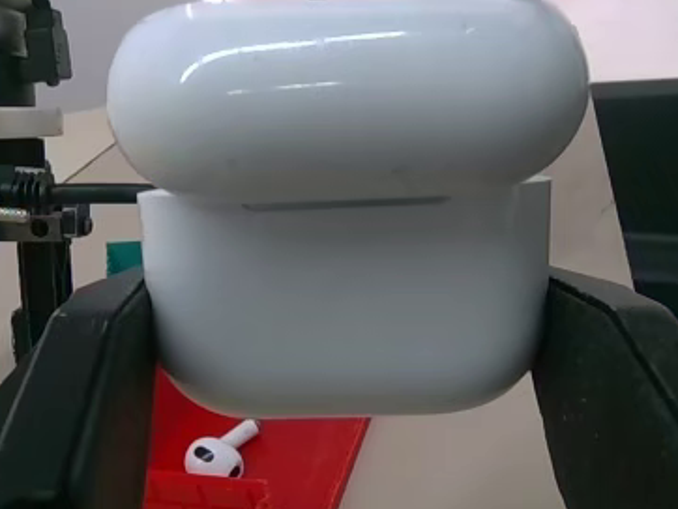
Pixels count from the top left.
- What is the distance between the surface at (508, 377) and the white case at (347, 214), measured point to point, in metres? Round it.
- About 0.03 metres.
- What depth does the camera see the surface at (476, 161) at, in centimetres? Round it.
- I'd estimate 8 centimetres.
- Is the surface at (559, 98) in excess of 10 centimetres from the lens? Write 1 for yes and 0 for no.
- 0
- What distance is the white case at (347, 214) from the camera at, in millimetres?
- Somewhere near 84 millimetres.
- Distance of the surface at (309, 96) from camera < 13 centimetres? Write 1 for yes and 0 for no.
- 1
